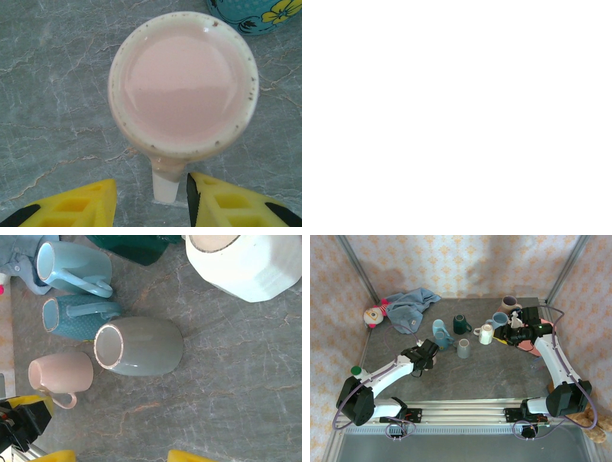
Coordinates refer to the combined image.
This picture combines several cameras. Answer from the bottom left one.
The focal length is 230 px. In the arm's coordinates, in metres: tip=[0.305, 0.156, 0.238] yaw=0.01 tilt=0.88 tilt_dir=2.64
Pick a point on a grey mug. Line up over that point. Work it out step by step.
Grey mug: pixel (142, 348)
Spot straight below the gripper: (273, 396)
Gap right in the image ≈ -0.114 m
Gap up in the image ≈ 0.051 m
Image right, in the arm's axes = (cos(yaw), sin(yaw)) = (cos(0.01), sin(0.01)) = (1.000, 0.010)
Image up, in the arm's axes = (-sin(yaw), cos(yaw)) = (-0.010, 1.000)
Move = gap right * image right + gap up * image up = -0.114 * (1.000, 0.010) + 0.051 * (-0.010, 1.000) = (-0.115, 0.050) m
New position = tip + move = (0.305, 0.156) + (-0.115, 0.050) = (0.190, 0.206) m
Distance to move = sqrt((-0.115)^2 + 0.050^2) = 0.125 m
Lined up before the move (within 0.02 m)? 0.125 >= 0.02, so no
